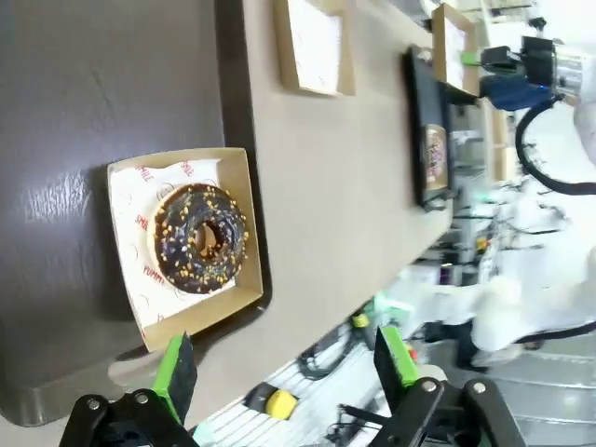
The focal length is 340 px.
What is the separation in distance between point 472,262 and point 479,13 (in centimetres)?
291.3

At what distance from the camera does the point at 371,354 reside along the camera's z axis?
37.78 inches

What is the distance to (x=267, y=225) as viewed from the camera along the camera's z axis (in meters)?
0.39

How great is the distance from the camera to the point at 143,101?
0.25 metres

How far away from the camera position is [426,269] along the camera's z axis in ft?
7.64

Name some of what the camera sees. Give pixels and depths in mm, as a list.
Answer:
- boxed chocolate donut (199,237): 278 mm

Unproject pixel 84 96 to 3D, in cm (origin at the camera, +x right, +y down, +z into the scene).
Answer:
(-16.1, -10.4, 21.3)

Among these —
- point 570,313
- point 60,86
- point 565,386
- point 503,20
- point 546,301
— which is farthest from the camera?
point 503,20

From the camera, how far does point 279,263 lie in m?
0.41

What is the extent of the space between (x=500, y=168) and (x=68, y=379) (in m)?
2.46

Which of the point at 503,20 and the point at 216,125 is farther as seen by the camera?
the point at 503,20

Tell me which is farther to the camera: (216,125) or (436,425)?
(216,125)

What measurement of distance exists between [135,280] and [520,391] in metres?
4.17

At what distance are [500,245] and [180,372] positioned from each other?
314.0 centimetres

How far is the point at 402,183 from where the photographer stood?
2.288ft

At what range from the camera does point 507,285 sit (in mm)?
779

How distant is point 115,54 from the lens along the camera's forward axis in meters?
0.23

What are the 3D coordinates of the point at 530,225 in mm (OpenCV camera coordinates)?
(2113, -39, 2481)
